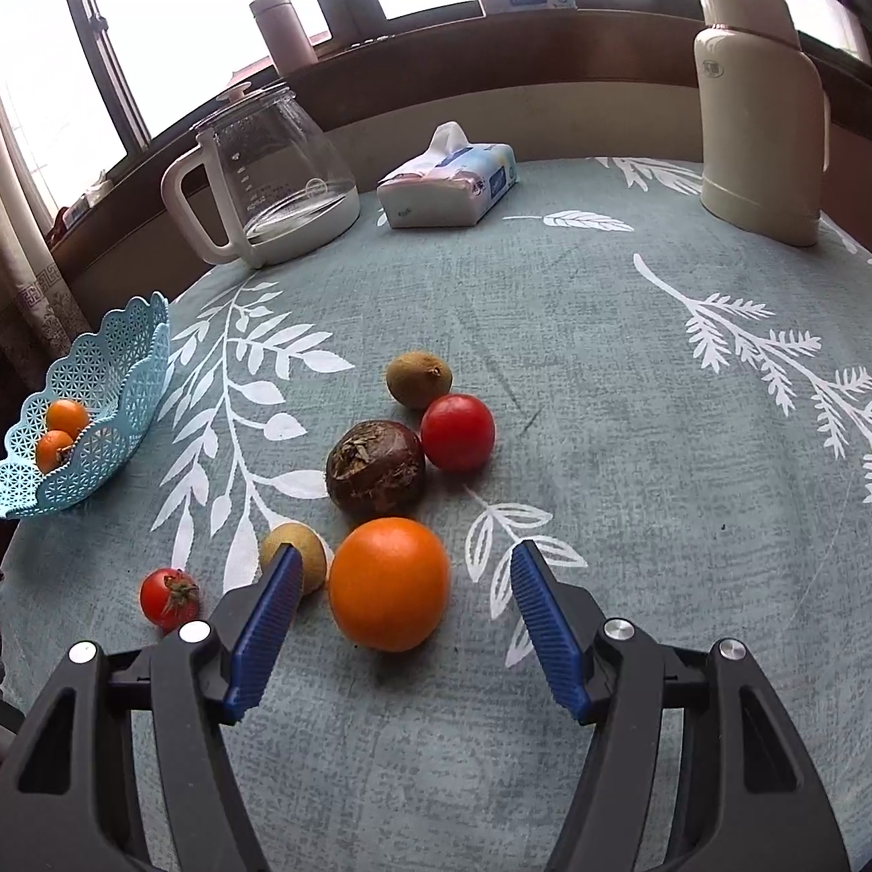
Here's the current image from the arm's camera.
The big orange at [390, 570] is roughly 3.6 centimetres across.
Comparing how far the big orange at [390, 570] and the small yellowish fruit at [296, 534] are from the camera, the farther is the small yellowish fruit.
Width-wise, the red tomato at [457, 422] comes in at 2.8 centimetres.
